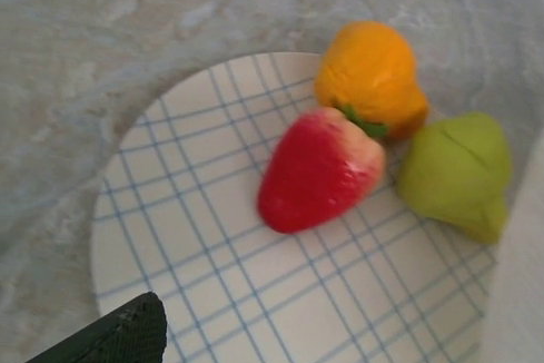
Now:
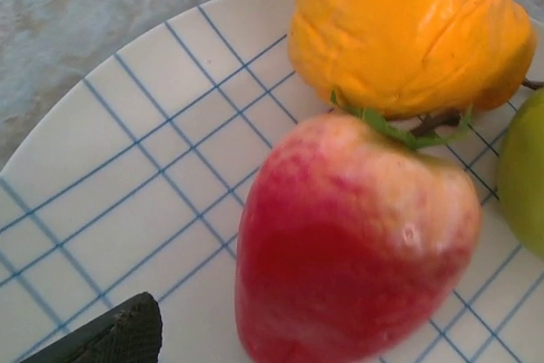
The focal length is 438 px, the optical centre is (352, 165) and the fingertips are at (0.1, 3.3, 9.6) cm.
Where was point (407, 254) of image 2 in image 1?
[350, 159]
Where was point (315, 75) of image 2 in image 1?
[327, 90]
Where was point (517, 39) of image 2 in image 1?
[417, 105]
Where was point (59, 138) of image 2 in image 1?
[189, 91]
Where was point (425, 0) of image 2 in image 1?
[379, 70]
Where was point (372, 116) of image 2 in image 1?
[348, 109]
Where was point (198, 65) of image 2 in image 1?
[262, 80]
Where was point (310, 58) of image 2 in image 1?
[327, 82]
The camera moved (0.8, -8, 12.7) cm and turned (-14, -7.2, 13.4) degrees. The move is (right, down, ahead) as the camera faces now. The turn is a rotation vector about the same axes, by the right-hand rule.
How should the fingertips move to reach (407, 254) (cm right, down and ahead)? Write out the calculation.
Same point in image 1: (350, 159)
Lens distortion: small
With the camera's turn undone = (350, 159) rotated by (14, 7.2, -13.4) degrees = (392, 44)
Shift in y = 44 − 254 = -210 px
Pixels from centre = 44 − 165 = -121 px
Depth = (focal length × move down − pixels from centre × move ahead) ÷ shift = (438 × (-8) − (-121) × 12.7) ÷ (-210) = (-3504 − (-1536.7)) ÷ (-210) = -1967.3 ÷ (-210) = 9.4 cm
Right of the camera = (x − centre x) × depth ÷ focal length = (407 − 352) × 9.4 ÷ 438 = 1.2 cm
Down from the camera = (y − centre y) × depth ÷ focal length = (254 − 165) × 9.4 ÷ 438 = 1.9 cm
Offset = (right, down, depth) − fingertips = (1.2, 1.9, 9.4) − (0.1, 3.3, 9.6) = (1.1, -1.4, -0.2) cm
Would closing now pinch that exact spot? maybe
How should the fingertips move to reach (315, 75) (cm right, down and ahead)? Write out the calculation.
Same point in image 1: (327, 90)
Lens distortion: small
With the camera's turn undone = (327, 90) rotated by (14, 7.2, -13.4) degrees = (351, -24)
Shift in y = -24 − 75 = -99 px
Pixels from centre = -24 − 165 = -189 px
Depth = (focal length × move down − pixels from centre × move ahead) ÷ shift = (438 × (-8) − (-189) × 12.7) ÷ (-99) = (-3504 − (-2400.3)) ÷ (-99) = -1103.7 ÷ (-99) = 11.1 cm
Right of the camera = (x − centre x) × depth ÷ focal length = (315 − 352) × 11.1 ÷ 438 = -0.9 cm
Down from the camera = (y − centre y) × depth ÷ focal length = (75 − 165) × 11.1 ÷ 438 = -2.3 cm
Offset = (right, down, depth) − fingertips = (-0.9, -2.3, 11.1) − (0.1, 3.3, 9.6) = (-1.0, -5.6, 1.5) cm
Would closing now pinch that exact spot? no
